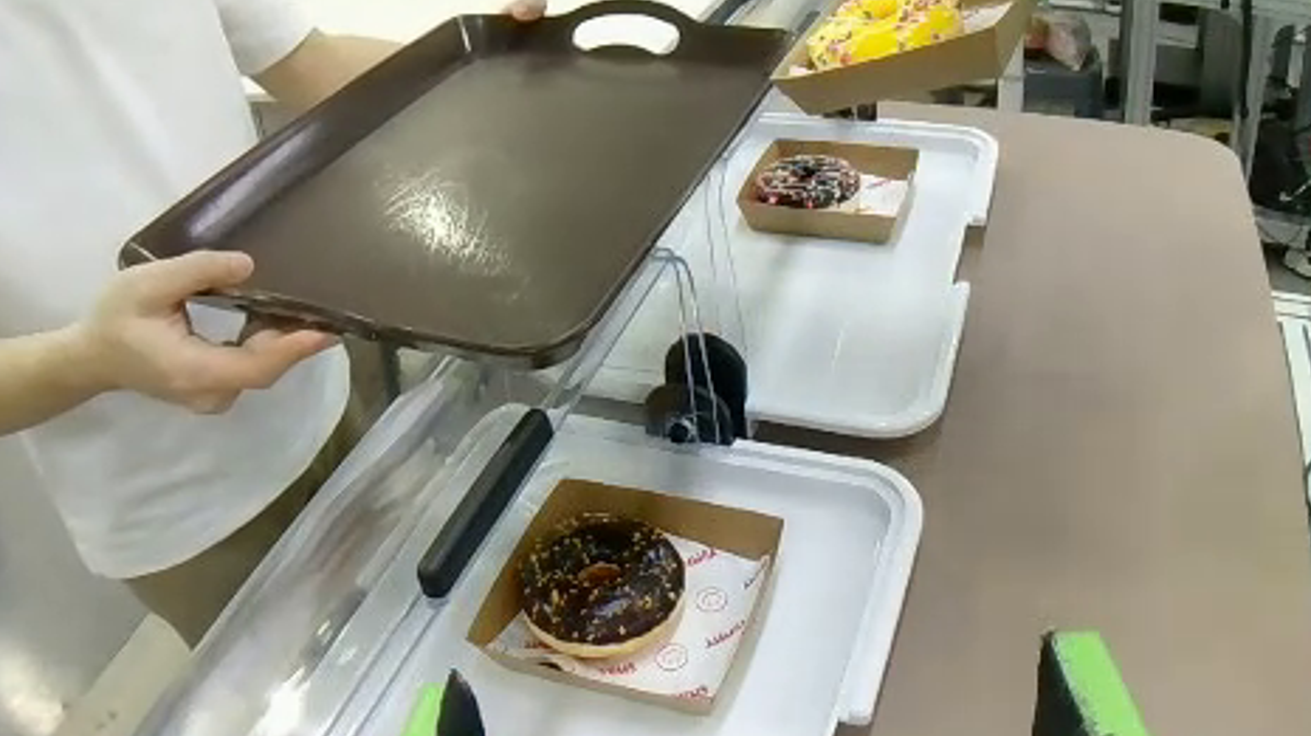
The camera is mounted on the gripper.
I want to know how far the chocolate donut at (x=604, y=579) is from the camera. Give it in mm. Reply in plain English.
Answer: Maybe 555 mm.
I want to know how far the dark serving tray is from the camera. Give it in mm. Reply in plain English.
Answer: Maybe 618 mm.
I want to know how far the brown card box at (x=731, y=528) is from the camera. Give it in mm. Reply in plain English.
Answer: Maybe 590 mm.
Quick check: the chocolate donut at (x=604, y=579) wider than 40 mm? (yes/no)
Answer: Yes
